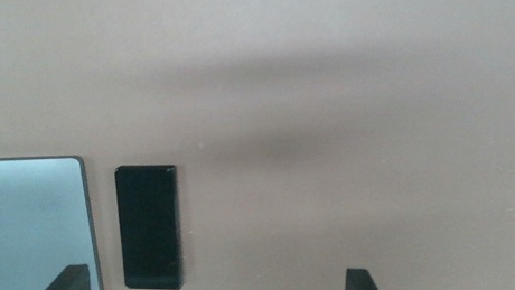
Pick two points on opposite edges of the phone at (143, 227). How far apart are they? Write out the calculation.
True size ≈ 7.4 cm
Edges: (120, 229), (179, 225)
Size in pixels = √((179 − 120)² + (229 − 225)²) = 59 px
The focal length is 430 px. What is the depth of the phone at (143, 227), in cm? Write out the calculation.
Depth = focal length × true size / size in pixels = 430 × 7.4 / 59 = 53.9 cm
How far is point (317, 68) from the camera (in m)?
0.479
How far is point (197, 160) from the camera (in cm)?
51.0
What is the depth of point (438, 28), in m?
0.464
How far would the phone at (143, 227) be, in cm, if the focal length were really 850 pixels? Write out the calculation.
Depth = focal length × true size / size in pixels = 850 × 7.4 / 59 = 106.6 cm
